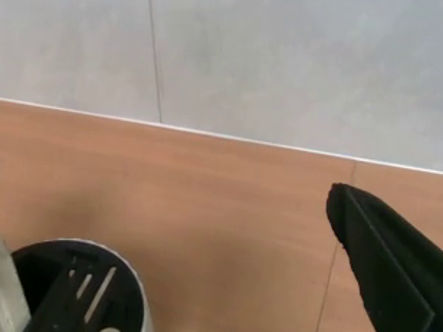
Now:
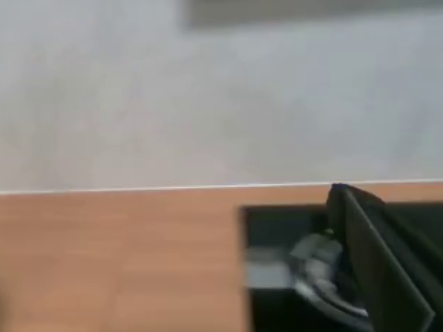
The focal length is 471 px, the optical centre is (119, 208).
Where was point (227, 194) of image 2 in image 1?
out of view
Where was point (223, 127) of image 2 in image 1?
out of view
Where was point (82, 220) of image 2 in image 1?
[275, 193]
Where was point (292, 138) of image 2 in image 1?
out of view
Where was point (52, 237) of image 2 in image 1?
[235, 210]
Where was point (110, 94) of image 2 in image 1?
[360, 29]
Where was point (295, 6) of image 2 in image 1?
out of view
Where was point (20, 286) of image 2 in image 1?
[193, 274]
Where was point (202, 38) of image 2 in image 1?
out of view
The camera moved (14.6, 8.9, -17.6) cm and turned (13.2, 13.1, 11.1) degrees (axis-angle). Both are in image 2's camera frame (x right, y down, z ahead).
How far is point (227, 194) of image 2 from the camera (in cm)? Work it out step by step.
In image 1: out of view, so can't triangulate
Depth by eye ≈ 90.9 cm
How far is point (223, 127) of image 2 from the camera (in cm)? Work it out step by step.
In image 1: out of view, so can't triangulate
Depth by eye ≈ 88.9 cm
